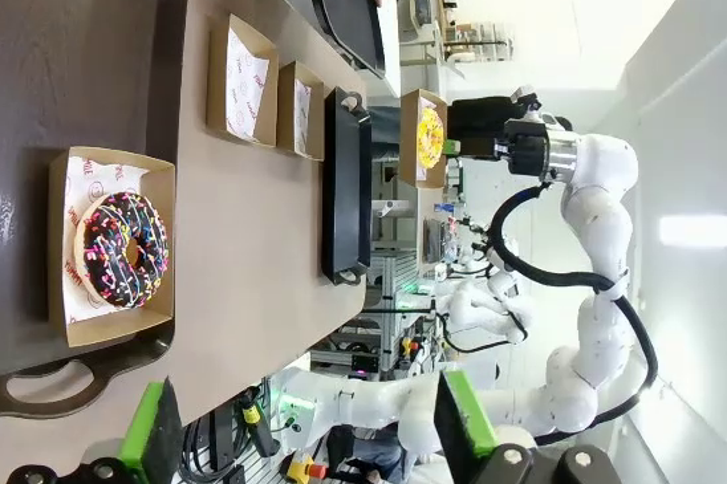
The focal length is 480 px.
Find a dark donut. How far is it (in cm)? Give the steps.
Location: (121, 218)
Edge pixels: (121, 192), (121, 306)
Size in the image = 306 - 192 = 114 px
True size ≈ 9.0 cm
Distance from the camera = focal length × true size / size in the image = 480 × 9.0 / 114 = 37.9 cm
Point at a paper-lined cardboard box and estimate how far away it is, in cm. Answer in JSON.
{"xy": [410, 105], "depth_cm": 65.4}
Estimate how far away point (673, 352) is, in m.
2.57
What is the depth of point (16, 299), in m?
0.30
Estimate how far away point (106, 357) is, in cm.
37.7
